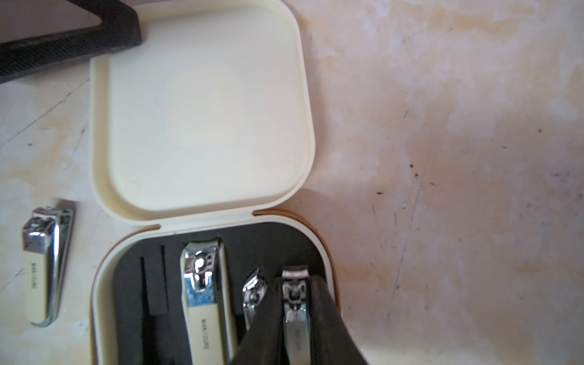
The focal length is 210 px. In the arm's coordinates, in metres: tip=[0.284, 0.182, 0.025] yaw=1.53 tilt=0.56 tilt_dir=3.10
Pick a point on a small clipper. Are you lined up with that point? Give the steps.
Small clipper: at (296, 319)
Where the gripper would land: (293, 297)
Offset right in the picture ≈ 0.001 m
Offset up in the picture ≈ -0.005 m
Picture right, in the arm's axes = (cos(yaw), sin(yaw)) = (cos(1.53), sin(1.53)) = (0.041, 0.999)
Picture up, in the arm's axes = (-sin(yaw), cos(yaw)) = (-0.999, 0.041)
Move = offset right × picture right + offset up × picture up = 0.001 × (0.041, 0.999) + (-0.005) × (-0.999, 0.041) = (0.005, 0.001) m
Target = tip + move = (0.284, 0.182) + (0.005, 0.001) = (0.289, 0.183) m
Length of the move = √(0.005² + 0.001²) = 0.005 m
Lined up (within 0.02 m)? 0.005 < 0.02, so yes
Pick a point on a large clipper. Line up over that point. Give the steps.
Large clipper: at (205, 294)
Where the gripper would land: (293, 297)
Offset right in the picture ≈ -0.040 m
Offset up in the picture ≈ 0.001 m
Picture right, in the arm's axes = (cos(yaw), sin(yaw)) = (cos(1.53), sin(1.53)) = (0.041, 0.999)
Picture up, in the arm's axes = (-sin(yaw), cos(yaw)) = (-0.999, 0.041)
Move = offset right × picture right + offset up × picture up = -0.040 × (0.041, 0.999) + 0.001 × (-0.999, 0.041) = (-0.003, -0.040) m
Target = tip + move = (0.284, 0.182) + (-0.003, -0.040) = (0.281, 0.142) m
Length of the move = √((-0.003)² + (-0.040)²) = 0.040 m
Already lined up (within 0.02 m)? 0.040 ≥ 0.02, so no
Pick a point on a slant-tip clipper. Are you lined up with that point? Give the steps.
Slant-tip clipper: at (252, 294)
Where the gripper would land: (293, 297)
Offset right in the picture ≈ -0.019 m
Offset up in the picture ≈ -0.001 m
Picture right, in the arm's axes = (cos(yaw), sin(yaw)) = (cos(1.53), sin(1.53)) = (0.041, 0.999)
Picture up, in the arm's axes = (-sin(yaw), cos(yaw)) = (-0.999, 0.041)
Move = offset right × picture right + offset up × picture up = -0.019 × (0.041, 0.999) + (-0.001) × (-0.999, 0.041) = (0.000, -0.019) m
Target = tip + move = (0.284, 0.182) + (0.000, -0.019) = (0.284, 0.163) m
Length of the move = √(0.000² + (-0.019)²) = 0.019 m
Lined up (within 0.02 m)? 0.019 < 0.02, so yes
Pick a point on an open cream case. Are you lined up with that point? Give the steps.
Open cream case: at (205, 105)
Where the gripper would land: (293, 297)
Offset right in the picture ≈ -0.048 m
Offset up in the picture ≈ 0.089 m
Picture right, in the arm's axes = (cos(yaw), sin(yaw)) = (cos(1.53), sin(1.53)) = (0.041, 0.999)
Picture up, in the arm's axes = (-sin(yaw), cos(yaw)) = (-0.999, 0.041)
Move = offset right × picture right + offset up × picture up = -0.048 × (0.041, 0.999) + 0.089 × (-0.999, 0.041) = (-0.091, -0.044) m
Target = tip + move = (0.284, 0.182) + (-0.091, -0.044) = (0.193, 0.138) m
Length of the move = √((-0.091)² + (-0.044)²) = 0.101 m
Lined up (within 0.02 m)? 0.101 ≥ 0.02, so no
